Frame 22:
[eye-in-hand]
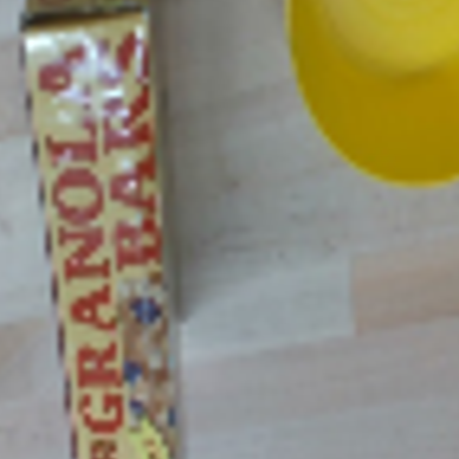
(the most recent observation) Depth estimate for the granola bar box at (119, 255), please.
20.3 centimeters
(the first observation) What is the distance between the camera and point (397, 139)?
32.3 centimeters
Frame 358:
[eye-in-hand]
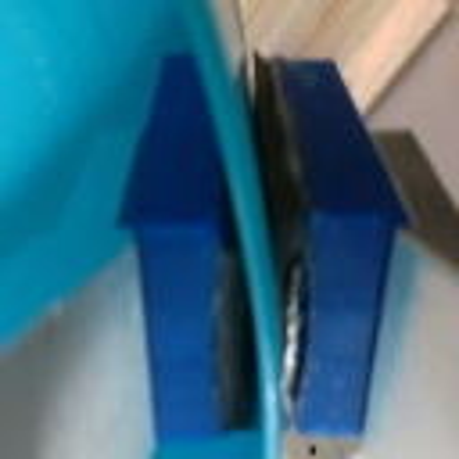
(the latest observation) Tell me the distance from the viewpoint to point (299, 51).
67.4 centimeters
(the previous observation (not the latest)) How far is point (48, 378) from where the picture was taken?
39.4 centimeters
